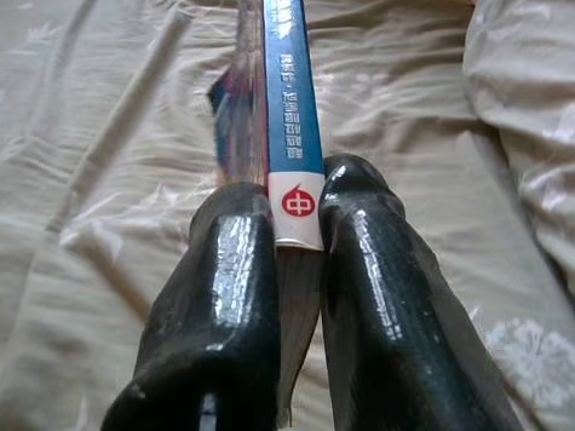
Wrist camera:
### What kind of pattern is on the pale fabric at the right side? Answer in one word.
Floral

### Which is the closer of the two, the book at (279, 62) or the spot at (122, 352)?
The book at (279, 62)

### How far from the camera would you say the spot at (115, 85) is?
58.2 centimetres

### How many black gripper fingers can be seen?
Two fingers

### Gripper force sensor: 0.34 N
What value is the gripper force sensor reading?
The gripper force sensor reads 0.34 N.

### By how much does the camera's distance to the spot at (340, 47) exceed its distance to the spot at (484, 36)?
10.3 centimetres

### Which is farther out, the spot at (97, 33) or the spot at (22, 296)?
The spot at (97, 33)

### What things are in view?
A book with a blue and white spine, a pair of shiny black gripper fingers and a wrinkled pale cloth are in view.

